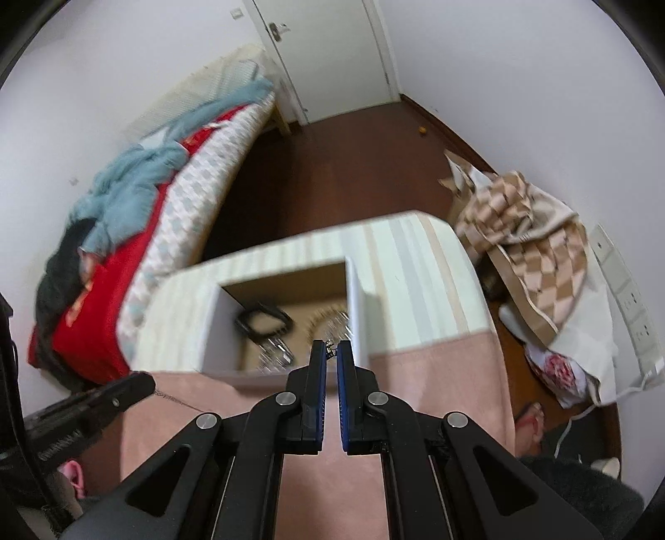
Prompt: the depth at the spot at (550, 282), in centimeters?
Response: 46 cm

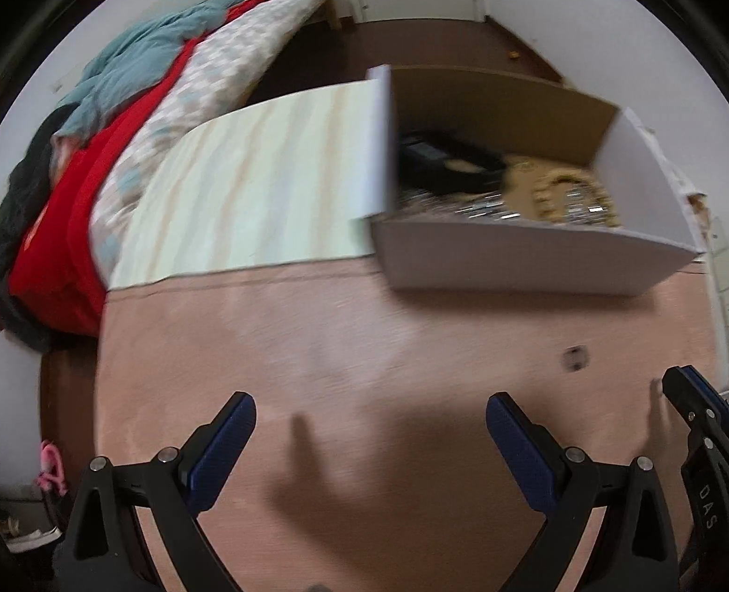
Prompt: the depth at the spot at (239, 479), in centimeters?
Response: 13 cm

